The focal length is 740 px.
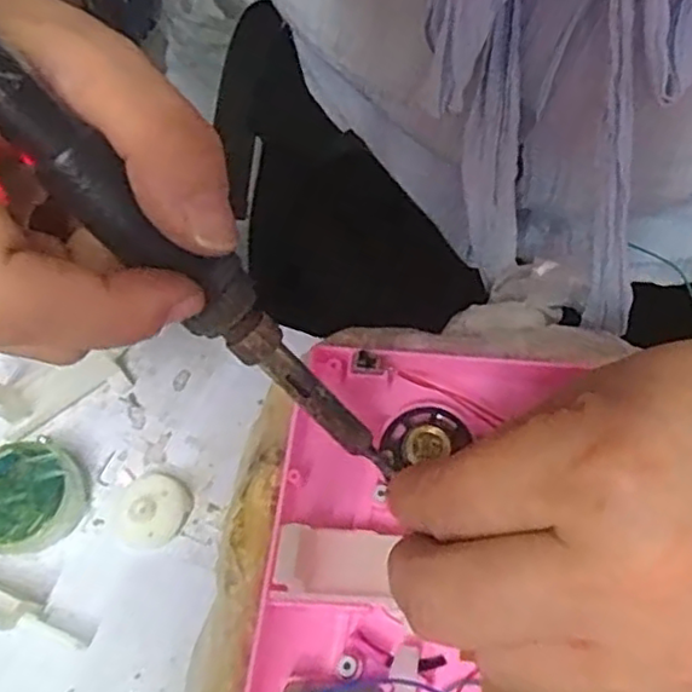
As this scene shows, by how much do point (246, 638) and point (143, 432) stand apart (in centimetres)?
9.5

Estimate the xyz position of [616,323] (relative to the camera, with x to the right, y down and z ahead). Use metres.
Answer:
(0.104, -0.009, 0.268)

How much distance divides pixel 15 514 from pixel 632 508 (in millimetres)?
192

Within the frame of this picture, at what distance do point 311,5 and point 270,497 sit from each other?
0.532ft

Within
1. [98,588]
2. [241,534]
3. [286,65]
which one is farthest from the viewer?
[286,65]

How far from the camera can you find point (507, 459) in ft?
0.52

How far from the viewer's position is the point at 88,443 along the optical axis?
27.8 centimetres

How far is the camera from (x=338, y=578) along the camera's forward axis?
8.22 inches

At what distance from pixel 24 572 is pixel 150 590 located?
0.04 m

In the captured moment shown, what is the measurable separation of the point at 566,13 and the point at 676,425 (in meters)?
0.13

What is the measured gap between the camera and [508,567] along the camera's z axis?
153 mm

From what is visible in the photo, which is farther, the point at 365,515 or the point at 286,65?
the point at 286,65

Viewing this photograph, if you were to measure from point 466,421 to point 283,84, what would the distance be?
0.774 feet

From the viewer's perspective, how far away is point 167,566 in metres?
0.26

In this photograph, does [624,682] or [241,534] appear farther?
[241,534]

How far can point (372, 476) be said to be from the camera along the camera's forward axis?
229 mm

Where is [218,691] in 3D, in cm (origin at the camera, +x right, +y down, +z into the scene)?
(-2.9, 8.5, 20.3)

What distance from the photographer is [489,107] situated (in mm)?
232

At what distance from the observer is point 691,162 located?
0.23 meters

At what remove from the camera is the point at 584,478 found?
0.475 ft

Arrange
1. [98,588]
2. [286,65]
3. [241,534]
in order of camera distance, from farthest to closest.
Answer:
1. [286,65]
2. [98,588]
3. [241,534]

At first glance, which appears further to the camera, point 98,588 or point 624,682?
point 98,588

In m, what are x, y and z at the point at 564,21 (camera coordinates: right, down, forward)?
(0.066, -0.098, 0.206)
